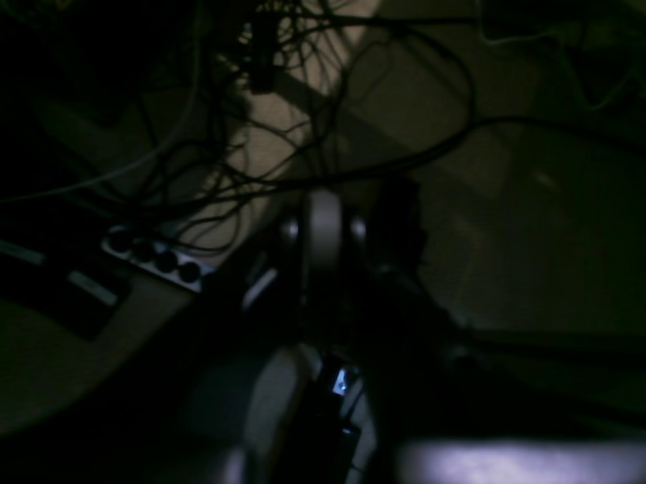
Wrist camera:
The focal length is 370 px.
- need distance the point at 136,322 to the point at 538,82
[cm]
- The estimated distance from the point at 538,82 to the point at 136,322 is 94.4 cm.
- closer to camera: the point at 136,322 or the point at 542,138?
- In the comparison between the point at 136,322 and the point at 542,138, the closer to the camera is the point at 136,322.
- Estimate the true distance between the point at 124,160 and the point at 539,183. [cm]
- The straight-line distance between the point at 124,160 and the point at 539,183 is 78.9 cm.
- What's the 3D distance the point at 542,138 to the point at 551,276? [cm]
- Straight-line distance, the point at 542,138 to the point at 551,276: 29.6 cm.
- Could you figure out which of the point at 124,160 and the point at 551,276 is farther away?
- Between the point at 124,160 and the point at 551,276, the one lying at greater depth is the point at 551,276.
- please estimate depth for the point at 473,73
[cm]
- The image puts the point at 473,73 at a depth of 79.3 cm.
